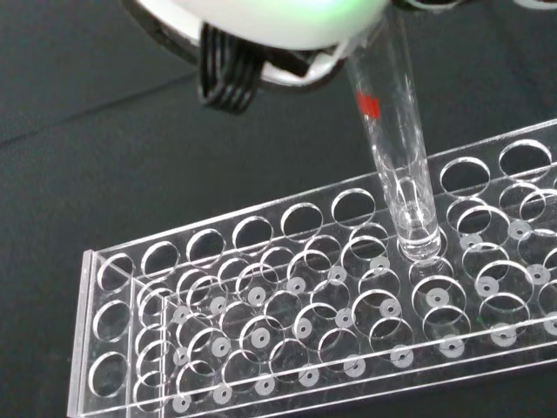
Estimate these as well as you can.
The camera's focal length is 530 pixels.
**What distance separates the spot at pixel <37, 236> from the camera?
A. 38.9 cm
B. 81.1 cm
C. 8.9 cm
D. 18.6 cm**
A.

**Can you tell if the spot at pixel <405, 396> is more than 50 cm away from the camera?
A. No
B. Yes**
A.

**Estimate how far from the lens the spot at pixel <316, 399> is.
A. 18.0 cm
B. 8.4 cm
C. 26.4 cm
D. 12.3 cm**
C.

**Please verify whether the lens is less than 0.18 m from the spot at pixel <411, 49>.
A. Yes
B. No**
B.

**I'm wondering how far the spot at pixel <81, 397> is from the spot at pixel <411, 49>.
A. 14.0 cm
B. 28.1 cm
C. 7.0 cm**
B.

